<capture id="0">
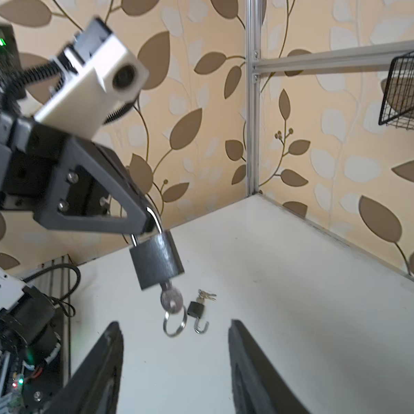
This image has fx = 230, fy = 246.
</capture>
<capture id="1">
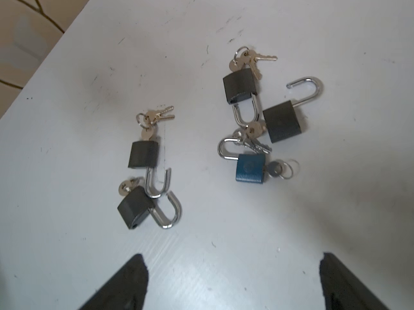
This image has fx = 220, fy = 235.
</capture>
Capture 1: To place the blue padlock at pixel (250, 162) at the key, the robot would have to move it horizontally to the left in the image.
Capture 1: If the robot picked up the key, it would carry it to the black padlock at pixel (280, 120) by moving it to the right in the frame.
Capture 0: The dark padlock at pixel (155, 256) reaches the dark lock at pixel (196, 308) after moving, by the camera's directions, 59 millimetres right, 186 millimetres down and 358 millimetres forward.
